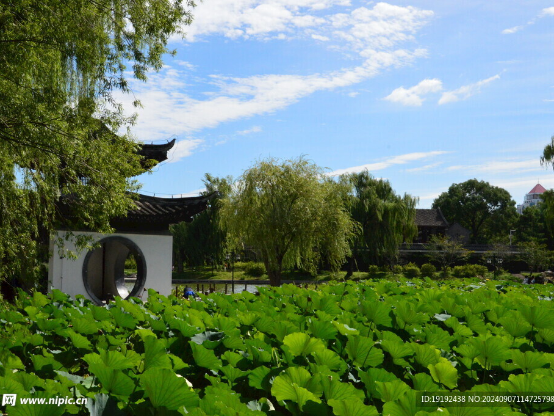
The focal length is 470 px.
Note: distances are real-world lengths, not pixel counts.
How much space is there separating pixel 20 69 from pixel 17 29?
47 cm

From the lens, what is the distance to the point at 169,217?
451 inches

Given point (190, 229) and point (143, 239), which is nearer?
point (143, 239)

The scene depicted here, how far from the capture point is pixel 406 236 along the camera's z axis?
110 ft

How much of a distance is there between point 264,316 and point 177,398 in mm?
1341

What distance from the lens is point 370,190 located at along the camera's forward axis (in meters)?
29.0

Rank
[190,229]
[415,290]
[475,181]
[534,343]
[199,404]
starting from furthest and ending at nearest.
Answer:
[475,181], [190,229], [415,290], [534,343], [199,404]

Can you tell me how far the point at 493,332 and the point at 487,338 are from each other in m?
0.77

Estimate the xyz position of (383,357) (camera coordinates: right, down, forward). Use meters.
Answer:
(0.46, 0.64, 2.04)

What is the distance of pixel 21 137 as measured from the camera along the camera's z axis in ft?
13.5

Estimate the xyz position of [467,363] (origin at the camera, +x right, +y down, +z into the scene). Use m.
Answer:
(0.86, 0.70, 2.14)

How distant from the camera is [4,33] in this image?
4.36m

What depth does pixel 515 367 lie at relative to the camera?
2.09 m

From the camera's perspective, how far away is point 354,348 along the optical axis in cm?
205

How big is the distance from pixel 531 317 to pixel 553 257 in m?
34.8

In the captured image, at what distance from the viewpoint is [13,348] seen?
2315mm

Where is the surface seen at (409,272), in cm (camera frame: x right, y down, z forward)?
(899, 438, 3210)

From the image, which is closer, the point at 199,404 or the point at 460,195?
the point at 199,404

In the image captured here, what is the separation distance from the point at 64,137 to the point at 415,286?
184 inches

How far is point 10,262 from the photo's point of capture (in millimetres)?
4440

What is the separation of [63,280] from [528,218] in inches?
1813

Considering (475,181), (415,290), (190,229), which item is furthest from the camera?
(475,181)

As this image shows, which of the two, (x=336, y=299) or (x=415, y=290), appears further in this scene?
(x=415, y=290)
